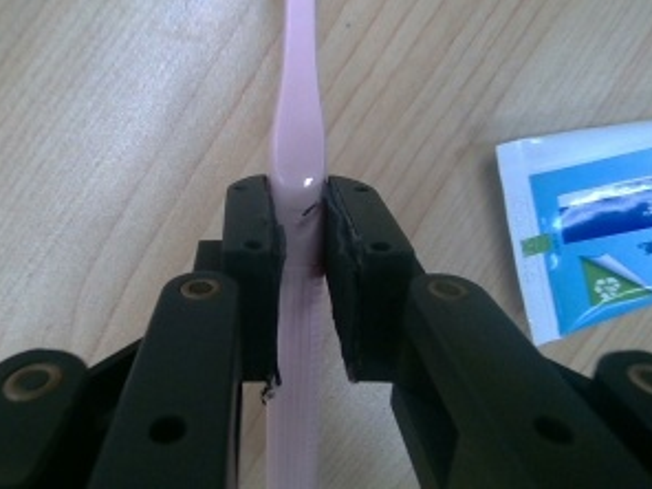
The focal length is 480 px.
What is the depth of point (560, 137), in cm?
12.9
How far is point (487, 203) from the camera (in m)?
0.14
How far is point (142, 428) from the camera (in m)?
0.05
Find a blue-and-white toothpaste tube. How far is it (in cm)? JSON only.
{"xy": [617, 190], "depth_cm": 12.7}
